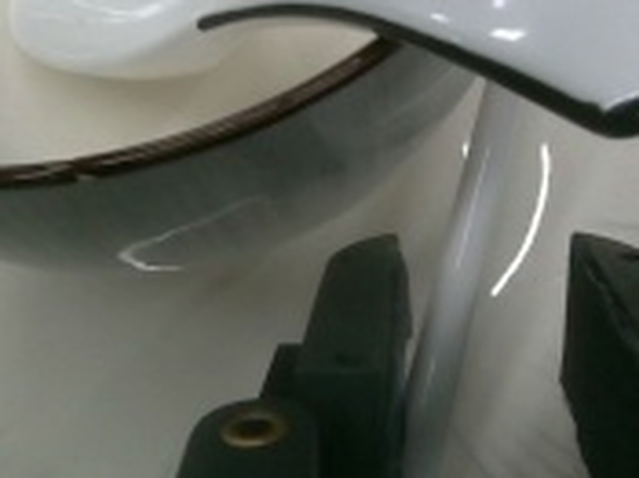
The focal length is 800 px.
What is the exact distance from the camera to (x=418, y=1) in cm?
7.3

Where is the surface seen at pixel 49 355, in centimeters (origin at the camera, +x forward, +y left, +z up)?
(14.5, 4.7, -2.1)

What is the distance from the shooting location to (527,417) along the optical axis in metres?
0.12

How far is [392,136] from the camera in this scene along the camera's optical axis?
0.317ft

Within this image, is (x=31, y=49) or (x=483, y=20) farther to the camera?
(x=31, y=49)

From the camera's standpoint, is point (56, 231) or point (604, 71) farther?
point (56, 231)

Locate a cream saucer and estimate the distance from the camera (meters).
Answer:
(1, 417), 0.139 meters

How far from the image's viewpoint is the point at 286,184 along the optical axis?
0.306ft

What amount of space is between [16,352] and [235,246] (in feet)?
0.20

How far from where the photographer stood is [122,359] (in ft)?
0.47

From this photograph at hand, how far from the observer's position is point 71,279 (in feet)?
0.49

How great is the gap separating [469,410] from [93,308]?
0.07 metres

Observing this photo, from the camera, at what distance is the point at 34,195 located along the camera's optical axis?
0.08 m

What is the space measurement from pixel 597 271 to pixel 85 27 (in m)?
0.10

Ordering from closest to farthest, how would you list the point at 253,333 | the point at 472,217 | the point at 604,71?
1. the point at 604,71
2. the point at 472,217
3. the point at 253,333

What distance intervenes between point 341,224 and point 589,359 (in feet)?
0.23

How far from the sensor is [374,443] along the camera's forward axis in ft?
0.24

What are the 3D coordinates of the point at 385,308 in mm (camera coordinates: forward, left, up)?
(84, -7, -7)

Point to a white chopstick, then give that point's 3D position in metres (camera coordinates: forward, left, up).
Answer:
(469, 220), at (0.118, -0.023, 0.003)
